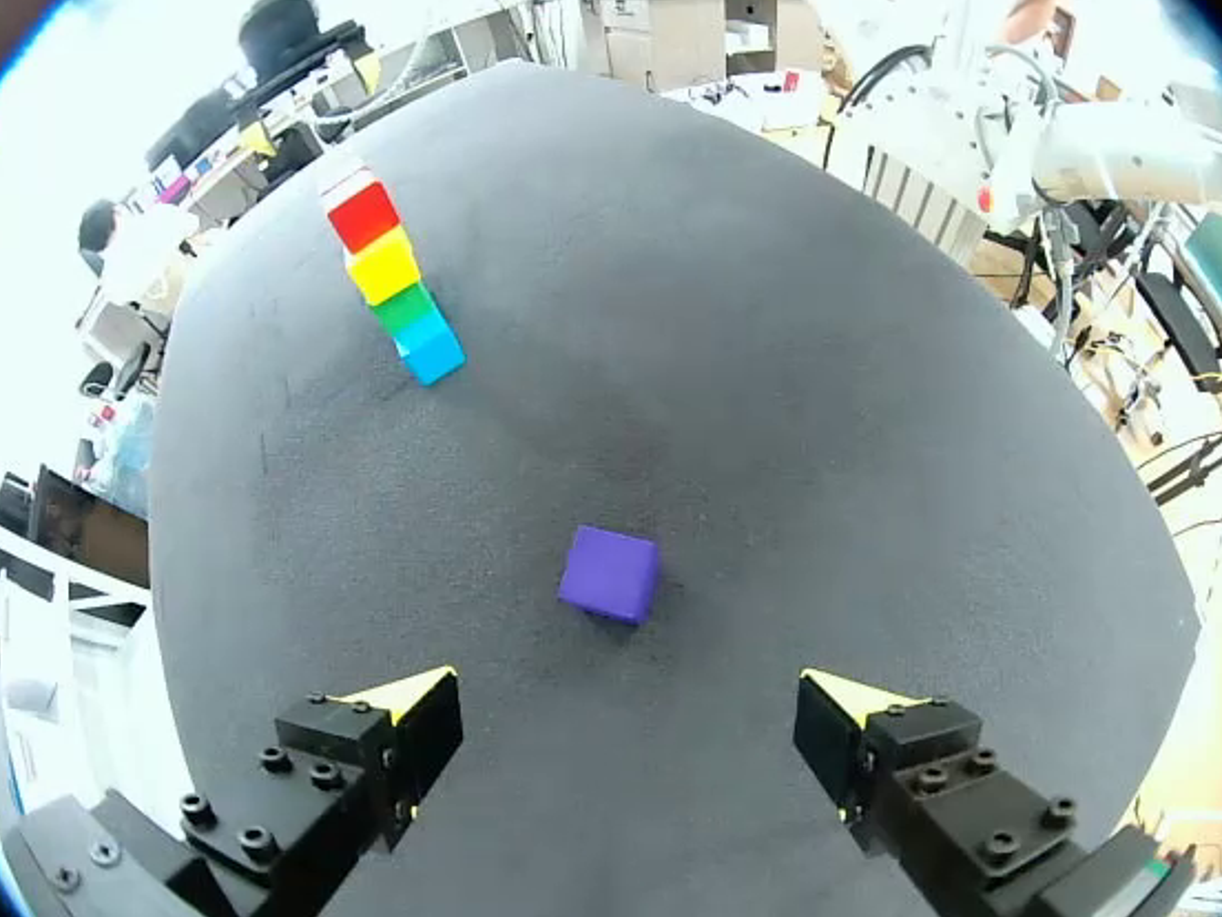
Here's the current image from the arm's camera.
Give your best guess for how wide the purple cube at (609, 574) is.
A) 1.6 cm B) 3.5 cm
B
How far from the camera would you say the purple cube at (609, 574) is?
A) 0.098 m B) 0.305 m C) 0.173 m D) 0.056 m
C
